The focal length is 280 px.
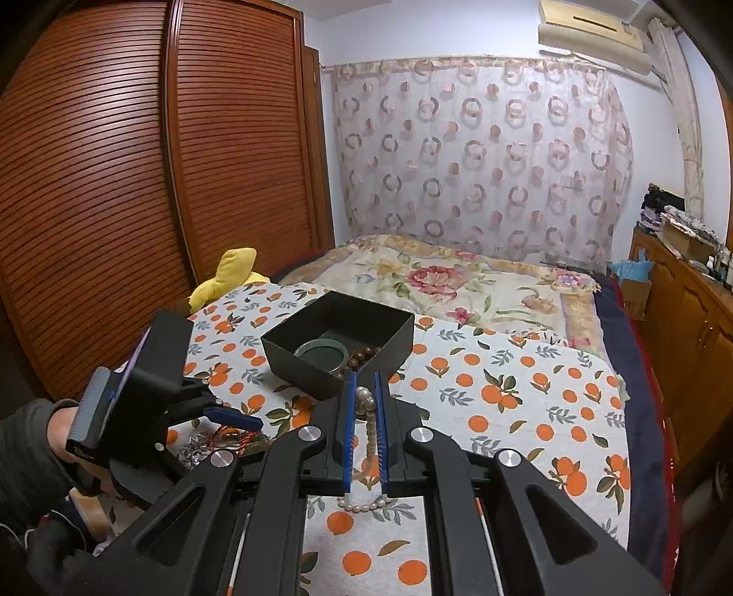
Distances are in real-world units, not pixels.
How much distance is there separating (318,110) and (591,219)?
2.185 m

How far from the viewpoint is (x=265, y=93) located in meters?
0.904

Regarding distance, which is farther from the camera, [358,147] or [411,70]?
[358,147]

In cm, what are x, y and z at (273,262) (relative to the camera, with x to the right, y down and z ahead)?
(-41.5, -21.2, 122.8)

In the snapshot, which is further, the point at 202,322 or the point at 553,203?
the point at 553,203

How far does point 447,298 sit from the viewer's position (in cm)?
103.0

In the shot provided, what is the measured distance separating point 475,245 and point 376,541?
213.7 centimetres

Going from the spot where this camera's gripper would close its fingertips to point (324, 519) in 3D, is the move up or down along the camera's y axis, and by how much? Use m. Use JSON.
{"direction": "down", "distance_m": 0.132}

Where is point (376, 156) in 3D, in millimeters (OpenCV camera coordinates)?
(90, -1219, 2011)

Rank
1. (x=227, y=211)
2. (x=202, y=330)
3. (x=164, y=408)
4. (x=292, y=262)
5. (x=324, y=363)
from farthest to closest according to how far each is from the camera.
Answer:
(x=292, y=262) → (x=227, y=211) → (x=202, y=330) → (x=324, y=363) → (x=164, y=408)

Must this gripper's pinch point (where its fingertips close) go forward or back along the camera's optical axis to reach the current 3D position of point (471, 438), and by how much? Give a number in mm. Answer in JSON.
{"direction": "forward", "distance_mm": 106}

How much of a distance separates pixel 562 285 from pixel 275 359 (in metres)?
1.252

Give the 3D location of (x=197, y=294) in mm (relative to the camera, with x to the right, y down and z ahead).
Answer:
(-420, -39, 619)

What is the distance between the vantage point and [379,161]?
2.023m

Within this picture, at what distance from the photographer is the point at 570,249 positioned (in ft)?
5.321

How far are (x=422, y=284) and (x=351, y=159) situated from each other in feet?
5.027

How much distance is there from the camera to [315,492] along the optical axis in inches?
2.49

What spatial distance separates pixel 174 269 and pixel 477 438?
1.008 meters

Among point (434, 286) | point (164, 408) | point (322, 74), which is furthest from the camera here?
point (322, 74)

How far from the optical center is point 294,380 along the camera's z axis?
0.303 meters

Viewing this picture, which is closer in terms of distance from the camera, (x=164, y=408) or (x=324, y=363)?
(x=164, y=408)

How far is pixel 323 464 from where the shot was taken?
68 mm

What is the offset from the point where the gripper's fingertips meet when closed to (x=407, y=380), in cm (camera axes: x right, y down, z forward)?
(4.7, 4.4, 18.3)

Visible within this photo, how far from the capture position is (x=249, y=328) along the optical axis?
42.3 cm

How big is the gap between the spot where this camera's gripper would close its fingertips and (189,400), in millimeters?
182

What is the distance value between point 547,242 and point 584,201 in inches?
17.23

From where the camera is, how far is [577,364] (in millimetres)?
293
